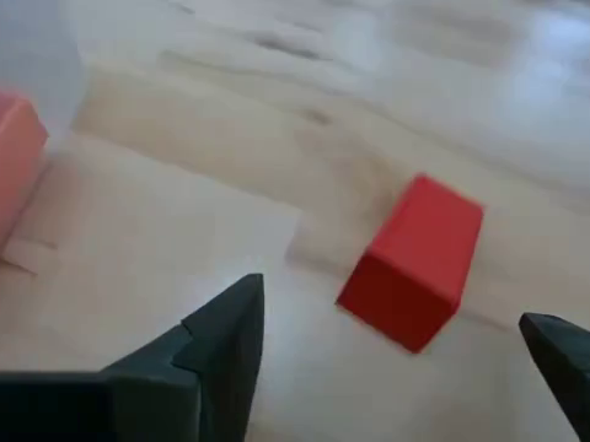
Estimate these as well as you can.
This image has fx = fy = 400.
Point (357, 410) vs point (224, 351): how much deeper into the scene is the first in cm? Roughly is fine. 4 cm
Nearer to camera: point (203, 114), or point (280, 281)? Point (280, 281)
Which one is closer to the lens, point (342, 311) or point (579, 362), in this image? Point (579, 362)
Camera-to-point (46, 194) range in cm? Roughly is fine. 14 cm
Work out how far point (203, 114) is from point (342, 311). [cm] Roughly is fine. 10 cm
